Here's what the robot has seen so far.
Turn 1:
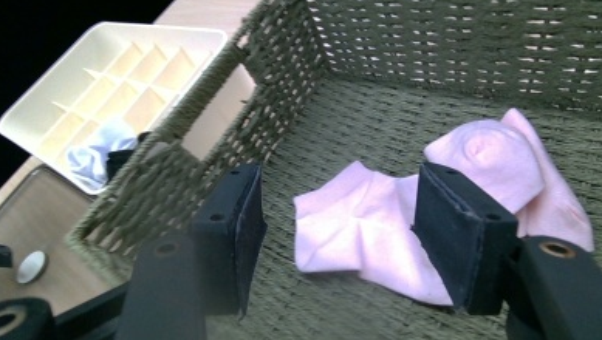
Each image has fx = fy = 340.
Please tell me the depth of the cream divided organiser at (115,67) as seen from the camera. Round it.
That's 18 inches.

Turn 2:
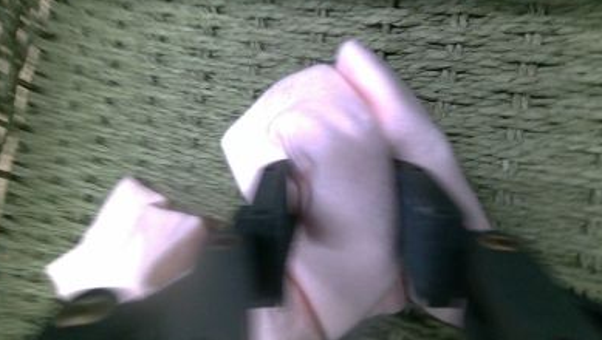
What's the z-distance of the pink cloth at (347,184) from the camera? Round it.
3 inches or so.

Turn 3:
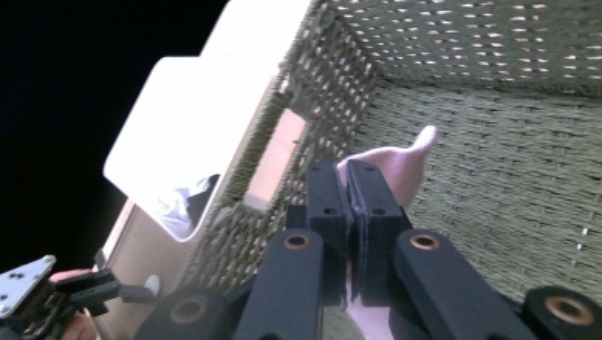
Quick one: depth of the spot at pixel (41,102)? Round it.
Roughly 42 inches from the viewpoint.

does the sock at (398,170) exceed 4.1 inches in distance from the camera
Yes.

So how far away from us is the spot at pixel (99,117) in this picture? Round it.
The spot at pixel (99,117) sits about 47 inches away.

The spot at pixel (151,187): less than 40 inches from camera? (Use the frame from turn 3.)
Yes.

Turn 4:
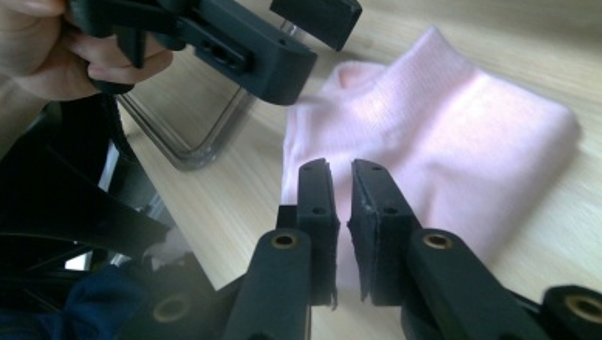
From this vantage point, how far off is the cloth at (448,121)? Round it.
The depth is 5 inches.

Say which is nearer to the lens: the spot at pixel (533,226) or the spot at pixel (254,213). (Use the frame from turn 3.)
The spot at pixel (533,226), it seems.

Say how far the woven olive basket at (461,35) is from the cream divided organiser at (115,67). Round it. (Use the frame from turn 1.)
It's about 17 inches.

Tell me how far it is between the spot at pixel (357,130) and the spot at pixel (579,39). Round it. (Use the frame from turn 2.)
About 3 inches apart.

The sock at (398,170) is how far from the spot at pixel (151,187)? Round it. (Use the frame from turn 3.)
Close to 15 inches.

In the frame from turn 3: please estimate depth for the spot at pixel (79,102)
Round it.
Its depth is about 45 inches.

